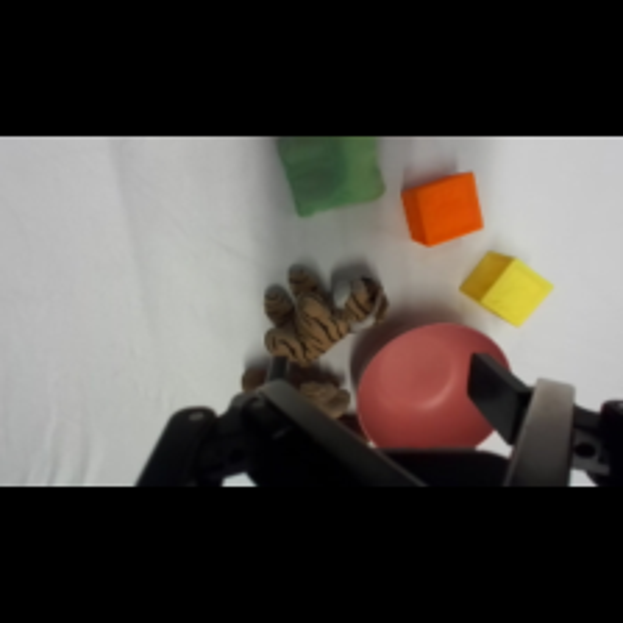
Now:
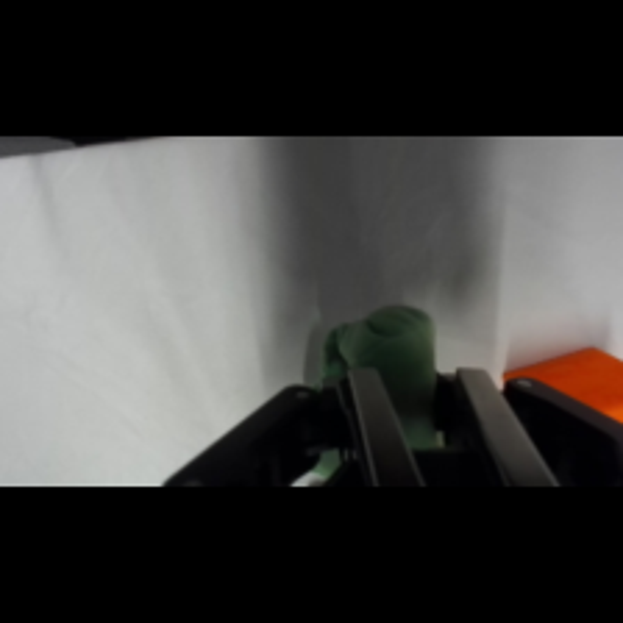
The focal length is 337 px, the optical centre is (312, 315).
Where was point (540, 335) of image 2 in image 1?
[420, 167]
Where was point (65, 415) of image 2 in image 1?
[139, 218]
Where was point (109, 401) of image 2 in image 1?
[168, 208]
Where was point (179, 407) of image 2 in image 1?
[212, 213]
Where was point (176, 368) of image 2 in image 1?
[211, 185]
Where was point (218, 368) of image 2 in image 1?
[237, 186]
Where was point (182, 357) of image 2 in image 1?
[215, 178]
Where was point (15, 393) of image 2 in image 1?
[108, 202]
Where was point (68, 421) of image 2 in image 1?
[140, 222]
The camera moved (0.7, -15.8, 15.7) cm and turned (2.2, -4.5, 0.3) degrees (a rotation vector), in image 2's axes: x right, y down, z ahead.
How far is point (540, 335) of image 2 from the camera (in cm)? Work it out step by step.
In image 1: (420, 167)
Lens distortion: small
Corrected for the turn = (420, 167) rotated by (-2.2, 4.5, -0.3) degrees = (447, 178)
Disparity in y = 178 − 335 = -157 px
Pixels from centre = 178 − 315 = -137 px
Depth = (focal length × move down − pixels from centre × move ahead) / disparity = (337 × (-15.8) − (-137) × 15.7) / (-157) = (-5324.6 − (-2150.9)) / (-157) = -3173.7 / (-157) = 20.2 cm
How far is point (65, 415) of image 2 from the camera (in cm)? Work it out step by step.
In image 1: (139, 218)
Lens distortion: small
Corrected for the turn = (139, 218) rotated by (-2.2, 4.5, -0.3) degrees = (172, 236)
Disparity in y = 236 − 415 = -179 px
Pixels from centre = 236 − 315 = -79 px
Depth = (focal length × move down − pixels from centre × move ahead) / disparity = (337 × (-15.8) − (-79) × 15.7) / (-179) = (-5324.6 − (-1240.3)) / (-179) = -4084.3 / (-179) = 22.8 cm
